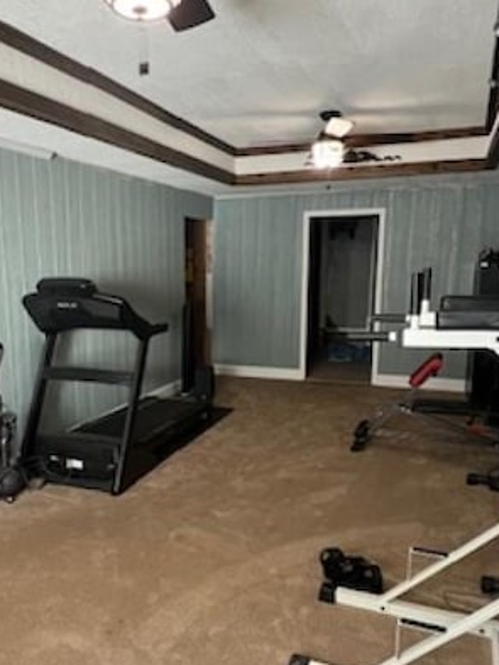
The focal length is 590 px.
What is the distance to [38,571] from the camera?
2670mm

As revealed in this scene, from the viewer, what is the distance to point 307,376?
23.7 feet

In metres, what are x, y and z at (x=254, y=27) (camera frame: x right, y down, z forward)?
(0.00, -1.33, 2.77)

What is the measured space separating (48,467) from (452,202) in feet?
16.3

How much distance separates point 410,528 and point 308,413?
2397mm

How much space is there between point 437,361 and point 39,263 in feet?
9.36

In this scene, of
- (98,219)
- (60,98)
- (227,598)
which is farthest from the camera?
(98,219)

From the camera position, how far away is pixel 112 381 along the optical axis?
3955mm

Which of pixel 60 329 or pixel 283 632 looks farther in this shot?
pixel 60 329

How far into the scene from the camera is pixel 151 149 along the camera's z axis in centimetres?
438

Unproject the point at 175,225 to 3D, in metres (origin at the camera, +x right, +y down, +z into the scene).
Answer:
(-0.83, -1.09, 6.31)

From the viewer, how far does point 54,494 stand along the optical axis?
359cm

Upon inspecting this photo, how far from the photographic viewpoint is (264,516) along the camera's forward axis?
3391mm

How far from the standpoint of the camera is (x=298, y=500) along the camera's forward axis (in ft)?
12.0

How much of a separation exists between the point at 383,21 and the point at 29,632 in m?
2.97

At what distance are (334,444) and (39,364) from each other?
238cm

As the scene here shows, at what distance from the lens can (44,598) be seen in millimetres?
2449

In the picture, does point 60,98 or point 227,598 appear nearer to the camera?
point 227,598

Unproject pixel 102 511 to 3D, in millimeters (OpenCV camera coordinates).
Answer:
(-887, 1076, 3359)

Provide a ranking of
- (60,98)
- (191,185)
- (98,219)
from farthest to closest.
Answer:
(191,185), (98,219), (60,98)

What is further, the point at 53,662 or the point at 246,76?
the point at 246,76

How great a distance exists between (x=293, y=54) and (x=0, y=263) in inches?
86.3

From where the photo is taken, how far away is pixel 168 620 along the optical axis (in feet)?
7.71
